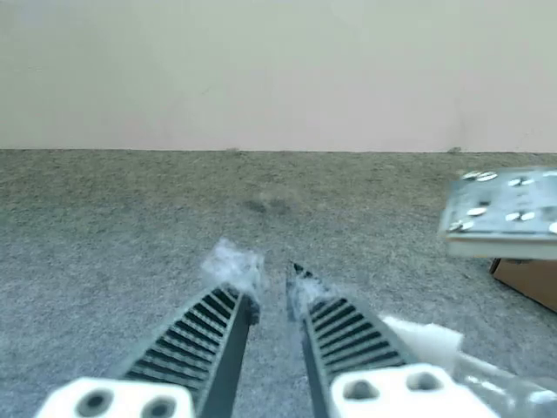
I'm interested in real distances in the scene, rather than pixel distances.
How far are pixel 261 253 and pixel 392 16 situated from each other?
0.870ft

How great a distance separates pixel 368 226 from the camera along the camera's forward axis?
1.140 ft

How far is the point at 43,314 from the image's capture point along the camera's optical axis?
0.255 m

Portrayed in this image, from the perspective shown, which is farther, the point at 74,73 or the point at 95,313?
the point at 74,73

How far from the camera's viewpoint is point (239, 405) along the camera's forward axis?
0.214 meters

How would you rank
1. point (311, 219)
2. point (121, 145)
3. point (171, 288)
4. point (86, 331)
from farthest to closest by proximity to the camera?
point (121, 145) → point (311, 219) → point (171, 288) → point (86, 331)

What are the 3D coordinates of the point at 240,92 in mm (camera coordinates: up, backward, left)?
(123, -421, 40)

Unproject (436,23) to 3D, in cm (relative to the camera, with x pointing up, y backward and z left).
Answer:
(18.1, -39.1, -15.6)

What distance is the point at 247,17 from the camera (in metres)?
0.378

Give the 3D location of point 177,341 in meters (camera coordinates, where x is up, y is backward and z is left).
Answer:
(-0.032, -0.095, 0.024)

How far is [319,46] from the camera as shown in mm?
398

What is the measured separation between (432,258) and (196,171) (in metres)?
0.241

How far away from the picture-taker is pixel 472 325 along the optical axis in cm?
26.4

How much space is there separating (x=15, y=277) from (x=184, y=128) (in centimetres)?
23.0

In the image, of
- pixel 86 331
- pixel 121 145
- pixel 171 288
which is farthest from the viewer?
pixel 121 145

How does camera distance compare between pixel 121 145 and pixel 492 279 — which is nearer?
pixel 492 279

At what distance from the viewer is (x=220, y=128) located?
17.55 inches

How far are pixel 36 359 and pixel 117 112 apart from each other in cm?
27.8

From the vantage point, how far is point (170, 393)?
73mm

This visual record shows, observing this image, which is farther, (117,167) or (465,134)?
(465,134)

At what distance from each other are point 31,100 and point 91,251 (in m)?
0.216

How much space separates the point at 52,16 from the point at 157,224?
22.3cm

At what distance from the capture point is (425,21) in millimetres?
389
